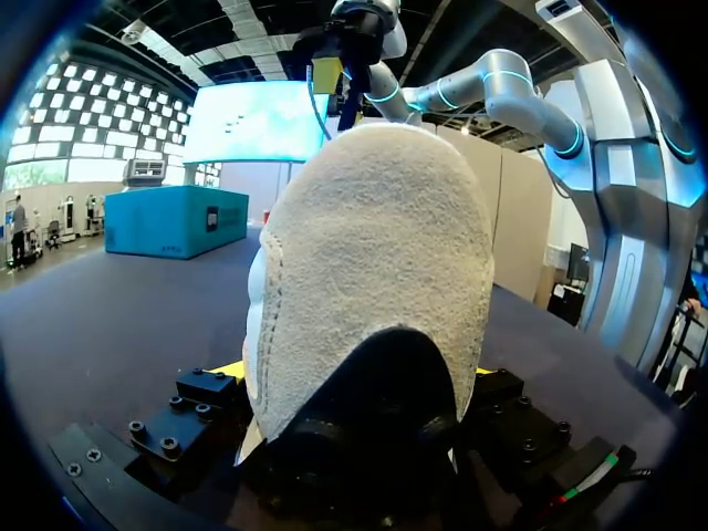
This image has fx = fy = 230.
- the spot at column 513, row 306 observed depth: 30.8 centimetres.
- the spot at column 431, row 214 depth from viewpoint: 5.7 centimetres.
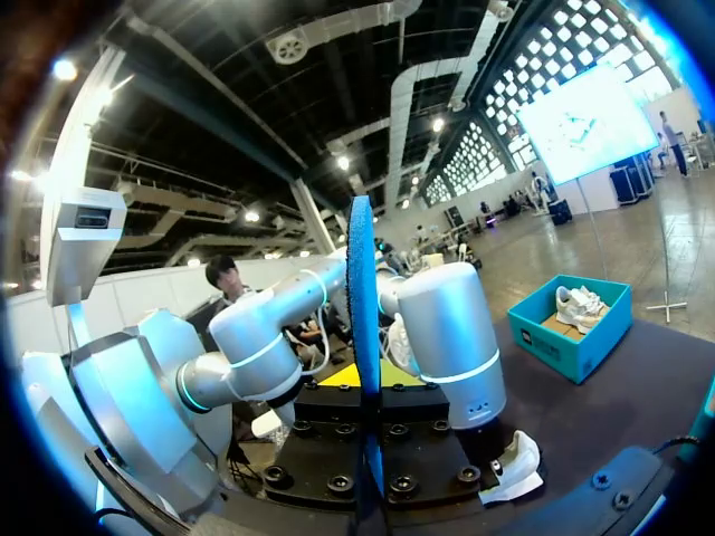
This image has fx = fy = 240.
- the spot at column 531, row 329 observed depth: 59.1 centimetres.
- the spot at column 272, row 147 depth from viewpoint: 465.3 centimetres.
